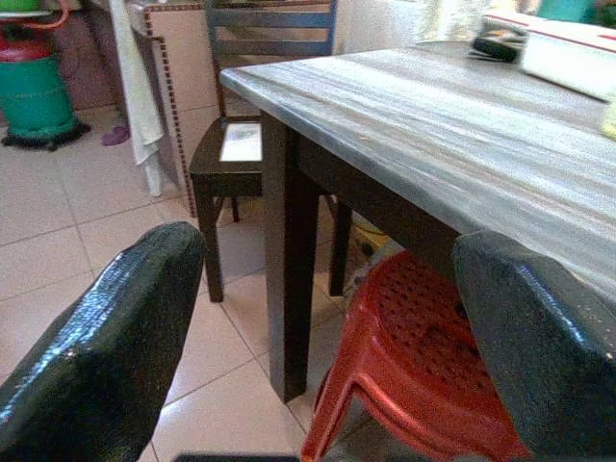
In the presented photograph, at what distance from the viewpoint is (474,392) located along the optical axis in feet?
1.343

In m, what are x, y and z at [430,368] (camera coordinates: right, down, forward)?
(0.136, 0.159, 0.432)

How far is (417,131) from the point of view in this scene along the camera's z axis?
33.2 centimetres

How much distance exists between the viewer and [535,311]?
0.222ft

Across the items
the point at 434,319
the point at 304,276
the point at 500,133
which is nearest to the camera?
the point at 500,133

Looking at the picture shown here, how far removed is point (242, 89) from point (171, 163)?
3.322 feet

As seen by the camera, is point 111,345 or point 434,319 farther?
point 434,319

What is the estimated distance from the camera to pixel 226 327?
102.2 cm

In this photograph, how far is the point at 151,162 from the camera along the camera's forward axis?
143.2 cm

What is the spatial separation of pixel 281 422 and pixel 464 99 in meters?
0.738

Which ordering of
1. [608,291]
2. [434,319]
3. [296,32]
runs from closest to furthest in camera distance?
1. [608,291]
2. [434,319]
3. [296,32]

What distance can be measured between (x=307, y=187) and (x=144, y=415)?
0.460 meters

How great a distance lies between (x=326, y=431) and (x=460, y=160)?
53.6cm

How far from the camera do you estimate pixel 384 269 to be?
0.553m

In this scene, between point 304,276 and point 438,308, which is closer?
point 438,308

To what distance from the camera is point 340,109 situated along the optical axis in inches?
14.95

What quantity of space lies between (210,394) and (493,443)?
65.3 cm

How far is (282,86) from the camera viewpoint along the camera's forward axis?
1.442ft

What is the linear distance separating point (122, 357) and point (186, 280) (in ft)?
0.088

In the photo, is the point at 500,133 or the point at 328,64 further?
the point at 328,64

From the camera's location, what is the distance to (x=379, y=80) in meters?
0.464

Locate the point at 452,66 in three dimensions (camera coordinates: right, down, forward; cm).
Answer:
(19.4, -21.2, 52.3)

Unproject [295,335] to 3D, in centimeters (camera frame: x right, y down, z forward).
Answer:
(-2.3, 20.9, 73.7)
